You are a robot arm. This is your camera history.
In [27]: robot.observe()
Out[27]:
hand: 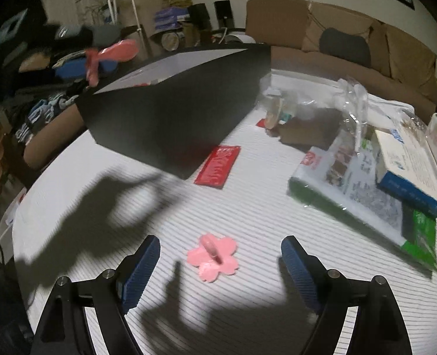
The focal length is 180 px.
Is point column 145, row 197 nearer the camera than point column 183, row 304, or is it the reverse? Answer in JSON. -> {"value": "point column 183, row 304"}
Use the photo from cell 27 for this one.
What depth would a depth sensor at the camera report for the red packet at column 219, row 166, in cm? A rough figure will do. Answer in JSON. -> {"value_cm": 21}
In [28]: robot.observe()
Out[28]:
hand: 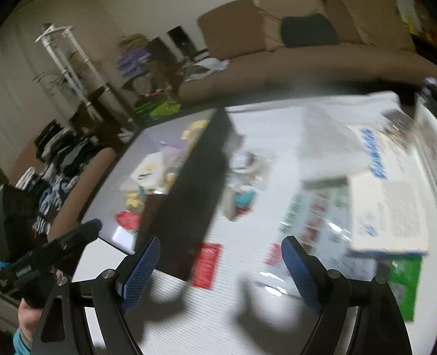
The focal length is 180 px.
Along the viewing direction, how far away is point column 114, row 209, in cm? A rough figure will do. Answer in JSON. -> {"value_cm": 41}
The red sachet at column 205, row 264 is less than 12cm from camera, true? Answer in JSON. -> {"value": false}
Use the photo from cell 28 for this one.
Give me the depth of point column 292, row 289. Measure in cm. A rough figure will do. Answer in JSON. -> {"value_cm": 17}
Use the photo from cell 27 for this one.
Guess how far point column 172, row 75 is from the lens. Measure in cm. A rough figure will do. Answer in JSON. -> {"value_cm": 45}
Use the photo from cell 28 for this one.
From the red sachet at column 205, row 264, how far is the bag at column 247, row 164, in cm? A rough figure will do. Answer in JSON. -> {"value_cm": 18}
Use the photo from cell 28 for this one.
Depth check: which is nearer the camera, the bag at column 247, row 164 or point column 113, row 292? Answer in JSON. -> {"value": "point column 113, row 292"}
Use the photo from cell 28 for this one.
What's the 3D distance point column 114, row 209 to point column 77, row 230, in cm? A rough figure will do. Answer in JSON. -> {"value_cm": 32}
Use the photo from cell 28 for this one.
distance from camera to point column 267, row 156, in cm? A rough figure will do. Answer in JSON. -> {"value_cm": 34}
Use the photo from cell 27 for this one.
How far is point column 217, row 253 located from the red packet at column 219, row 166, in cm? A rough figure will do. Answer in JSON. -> {"value_cm": 10}
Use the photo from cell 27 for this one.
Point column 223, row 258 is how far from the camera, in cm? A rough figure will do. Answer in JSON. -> {"value_cm": 14}
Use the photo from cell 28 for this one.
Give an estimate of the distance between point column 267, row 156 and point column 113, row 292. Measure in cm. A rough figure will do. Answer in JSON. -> {"value_cm": 33}
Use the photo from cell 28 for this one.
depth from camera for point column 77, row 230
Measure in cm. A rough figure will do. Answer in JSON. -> {"value_cm": 12}
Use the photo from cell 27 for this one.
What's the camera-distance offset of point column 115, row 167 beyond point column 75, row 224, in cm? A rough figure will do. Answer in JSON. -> {"value_cm": 6}
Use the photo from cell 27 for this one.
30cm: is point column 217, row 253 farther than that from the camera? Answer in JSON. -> {"value": false}
